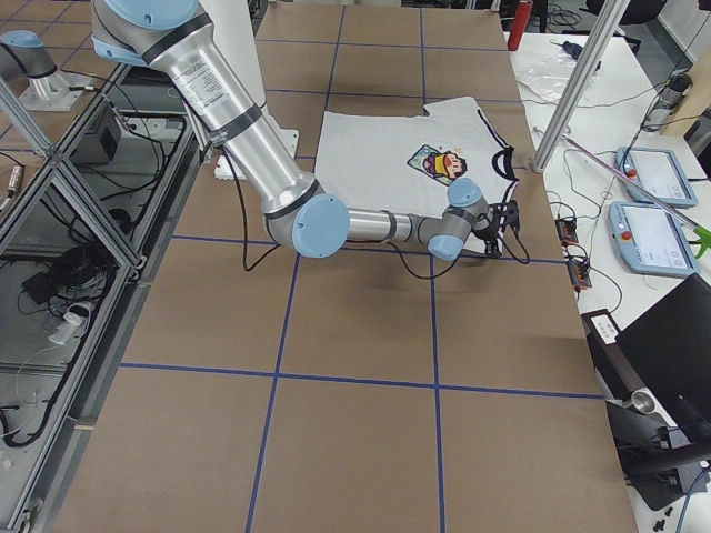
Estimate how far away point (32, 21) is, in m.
2.094
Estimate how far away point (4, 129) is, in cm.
159.9
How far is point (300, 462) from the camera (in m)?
0.911
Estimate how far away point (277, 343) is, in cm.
107.3
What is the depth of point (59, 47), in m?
1.957
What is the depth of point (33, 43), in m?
1.561
